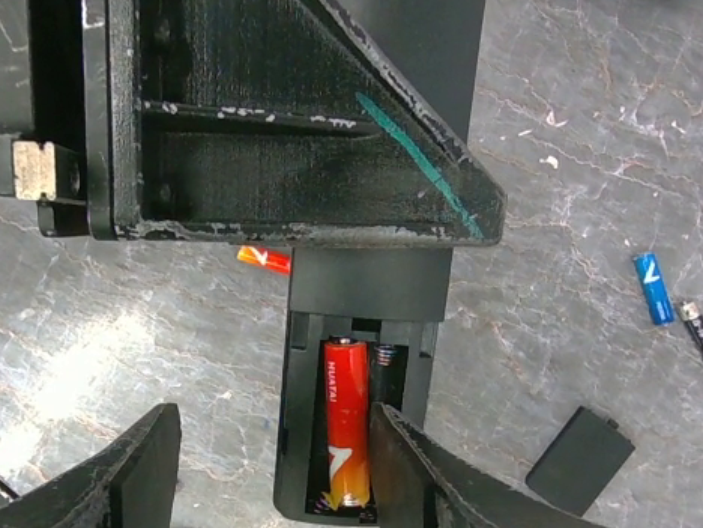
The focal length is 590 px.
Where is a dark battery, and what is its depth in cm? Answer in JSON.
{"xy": [700, 333], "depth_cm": 33.1}
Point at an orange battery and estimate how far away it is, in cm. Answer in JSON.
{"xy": [271, 260], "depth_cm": 33.4}
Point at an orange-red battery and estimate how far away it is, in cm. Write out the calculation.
Location: (344, 355)
Opposite edges: (346, 339), (346, 506)
Apparent size = 506 - 339 = 167 px
Actual size: about 4.2 cm
Depth = focal length * actual size / apparent size = 590 * 4.2 / 167 = 14.8 cm
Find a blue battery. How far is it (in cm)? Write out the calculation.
Location: (648, 268)
Opposite edges: (644, 255), (665, 324)
Apparent size = sqrt((665 - 644)^2 + (324 - 255)^2) = 72 px
Actual size: about 4.1 cm
Depth = focal length * actual size / apparent size = 590 * 4.1 / 72 = 33.6 cm
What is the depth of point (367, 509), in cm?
15.0
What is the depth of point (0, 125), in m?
0.098
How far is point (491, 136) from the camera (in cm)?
34.2
